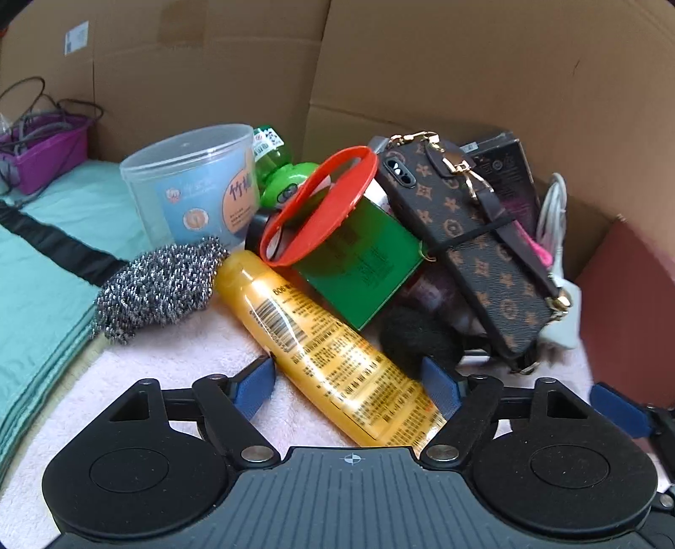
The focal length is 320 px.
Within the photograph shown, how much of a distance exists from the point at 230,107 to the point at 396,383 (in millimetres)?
285

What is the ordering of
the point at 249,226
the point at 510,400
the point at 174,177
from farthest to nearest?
the point at 249,226 → the point at 174,177 → the point at 510,400

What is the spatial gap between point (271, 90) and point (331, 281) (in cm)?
19.7

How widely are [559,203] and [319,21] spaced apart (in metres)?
0.240

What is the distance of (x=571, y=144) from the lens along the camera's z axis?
19.7 centimetres

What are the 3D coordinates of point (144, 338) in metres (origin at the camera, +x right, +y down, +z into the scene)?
(-0.116, 0.029, 0.149)

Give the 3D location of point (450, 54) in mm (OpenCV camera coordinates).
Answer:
(78, -180, 186)

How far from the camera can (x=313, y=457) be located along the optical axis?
0.194 ft

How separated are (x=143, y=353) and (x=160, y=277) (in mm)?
43

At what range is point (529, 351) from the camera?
165 millimetres

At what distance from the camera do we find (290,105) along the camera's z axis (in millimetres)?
246

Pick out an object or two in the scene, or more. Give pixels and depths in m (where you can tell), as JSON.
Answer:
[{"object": "purple basket", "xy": [47, 156]}, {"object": "green box", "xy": [363, 262], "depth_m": 0.172}, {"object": "clear tub", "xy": [194, 186]}, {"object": "yellow tube", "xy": [329, 346], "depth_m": 0.152}, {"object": "steel scourer", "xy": [156, 292], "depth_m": 0.137}, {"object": "teal cloth", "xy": [38, 270]}]

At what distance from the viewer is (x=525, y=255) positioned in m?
0.168

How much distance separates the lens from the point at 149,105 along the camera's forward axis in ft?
0.873

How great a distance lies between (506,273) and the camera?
0.536ft

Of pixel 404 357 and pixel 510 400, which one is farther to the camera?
pixel 404 357

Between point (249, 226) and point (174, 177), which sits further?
point (249, 226)

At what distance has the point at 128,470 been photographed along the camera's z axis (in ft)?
0.149
